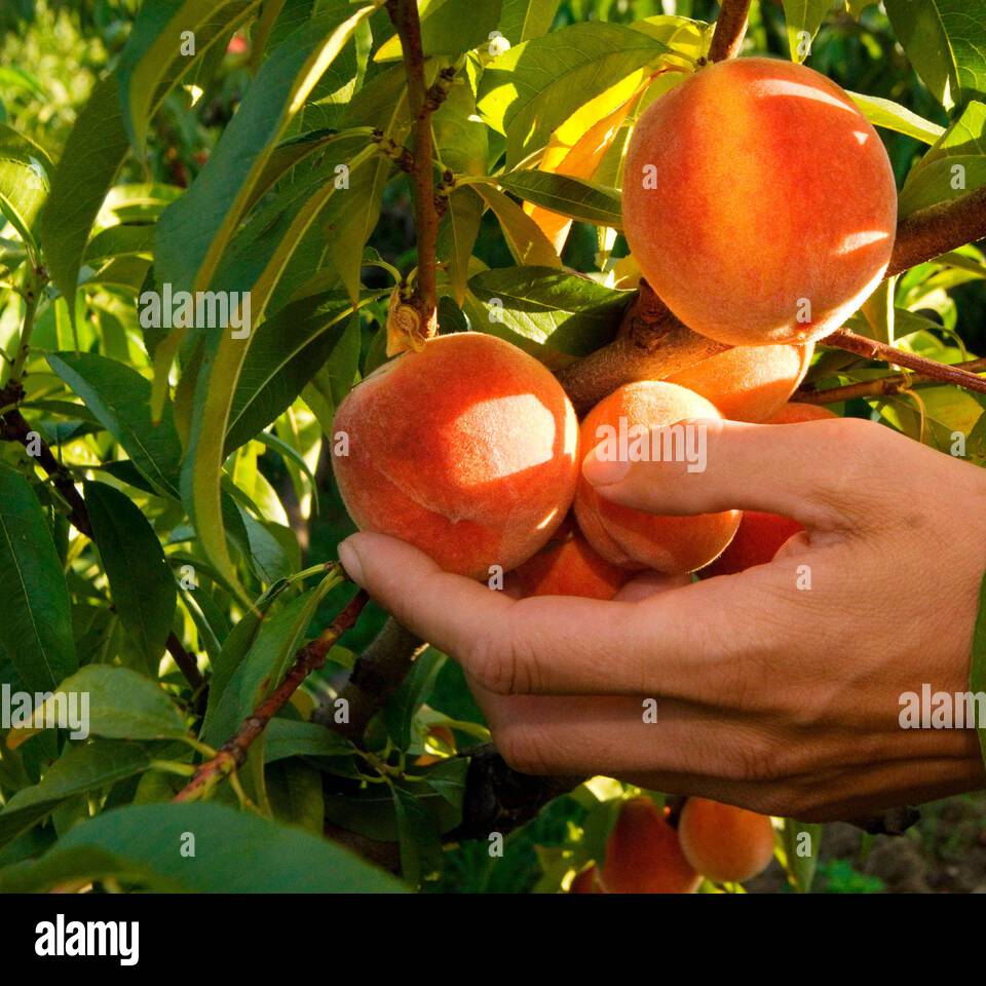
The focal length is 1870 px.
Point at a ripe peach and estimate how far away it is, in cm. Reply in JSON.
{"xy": [759, 202], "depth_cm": 46.0}
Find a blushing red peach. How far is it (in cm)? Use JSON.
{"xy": [642, 525], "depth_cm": 50.5}
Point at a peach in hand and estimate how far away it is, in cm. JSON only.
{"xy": [458, 453], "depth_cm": 48.1}
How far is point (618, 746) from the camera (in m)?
0.507
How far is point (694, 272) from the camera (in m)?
0.465
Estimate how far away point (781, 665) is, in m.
0.478
